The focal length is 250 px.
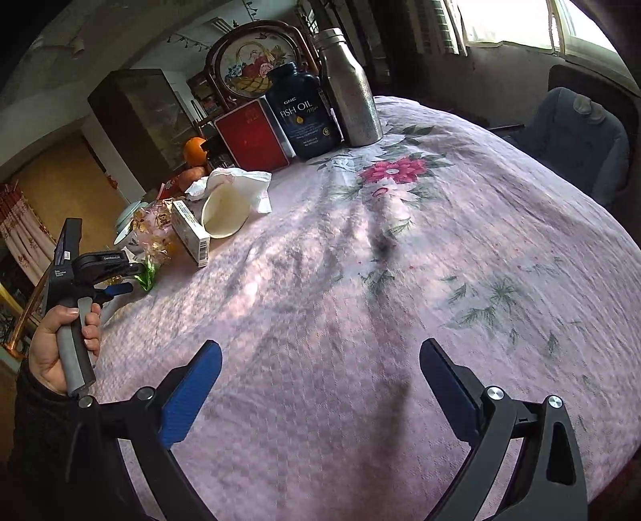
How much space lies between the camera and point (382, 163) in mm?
297

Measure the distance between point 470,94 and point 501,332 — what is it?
144.6cm

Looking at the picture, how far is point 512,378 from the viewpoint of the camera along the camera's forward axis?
95mm

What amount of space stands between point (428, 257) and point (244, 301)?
160 mm

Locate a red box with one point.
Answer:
(252, 136)

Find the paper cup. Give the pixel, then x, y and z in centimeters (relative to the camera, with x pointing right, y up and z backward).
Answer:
[222,214], at (-13.0, 7.7, -30.1)

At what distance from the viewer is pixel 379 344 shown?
0.140 meters

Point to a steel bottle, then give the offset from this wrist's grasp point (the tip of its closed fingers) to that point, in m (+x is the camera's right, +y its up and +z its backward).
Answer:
[353, 92], offset (0.048, 0.317, -0.179)

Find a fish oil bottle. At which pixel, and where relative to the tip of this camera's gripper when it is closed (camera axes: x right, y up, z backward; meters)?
[304,112], offset (-0.029, 0.293, -0.205)

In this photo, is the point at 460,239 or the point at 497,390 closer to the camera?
the point at 497,390

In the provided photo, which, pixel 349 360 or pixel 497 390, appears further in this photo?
pixel 349 360

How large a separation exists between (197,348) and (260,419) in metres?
0.093

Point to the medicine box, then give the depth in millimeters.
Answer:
(190,232), 272 millimeters

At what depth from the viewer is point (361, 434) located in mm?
108

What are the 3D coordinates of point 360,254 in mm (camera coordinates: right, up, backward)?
(31, 15, -197)

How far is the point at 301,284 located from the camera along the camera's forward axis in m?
0.204

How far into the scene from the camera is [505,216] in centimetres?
16.5

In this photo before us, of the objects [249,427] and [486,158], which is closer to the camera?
[249,427]

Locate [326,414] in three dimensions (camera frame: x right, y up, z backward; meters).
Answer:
(0.002, -0.081, -0.124)

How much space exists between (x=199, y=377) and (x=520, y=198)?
0.274m

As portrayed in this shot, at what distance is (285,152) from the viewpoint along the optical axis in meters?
0.410

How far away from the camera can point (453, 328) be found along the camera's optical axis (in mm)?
129
